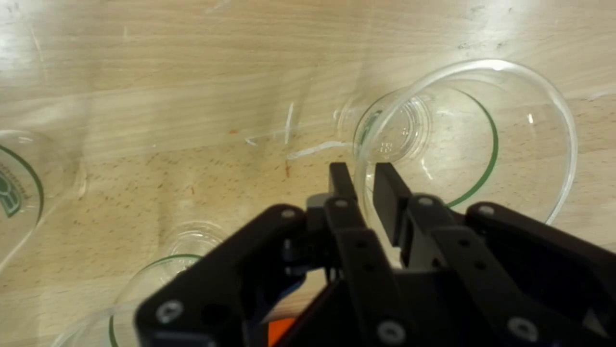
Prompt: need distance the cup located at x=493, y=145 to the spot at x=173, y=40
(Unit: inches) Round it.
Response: 10 in.

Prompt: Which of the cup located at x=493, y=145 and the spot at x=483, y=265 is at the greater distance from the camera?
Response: The cup located at x=493, y=145.

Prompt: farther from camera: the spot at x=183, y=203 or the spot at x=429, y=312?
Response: The spot at x=183, y=203.

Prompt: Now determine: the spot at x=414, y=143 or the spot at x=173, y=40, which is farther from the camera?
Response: The spot at x=414, y=143.

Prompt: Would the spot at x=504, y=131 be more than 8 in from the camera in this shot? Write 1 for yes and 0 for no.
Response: 1

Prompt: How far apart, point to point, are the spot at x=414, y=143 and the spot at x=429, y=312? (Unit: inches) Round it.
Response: 8 in.

